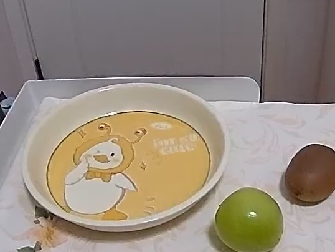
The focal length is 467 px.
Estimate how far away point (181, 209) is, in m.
0.375
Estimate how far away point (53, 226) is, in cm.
40.2
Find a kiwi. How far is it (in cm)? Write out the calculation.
Location: (314, 173)
Edges: (299, 204), (328, 146)
Size in pixels = √((328 − 299)² + (204 − 146)²) = 65 px
True size ≈ 6.1 cm
Depth = focal length × true size / size in pixels = 467 × 6.1 / 65 = 43.8 cm
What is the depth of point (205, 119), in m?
0.476
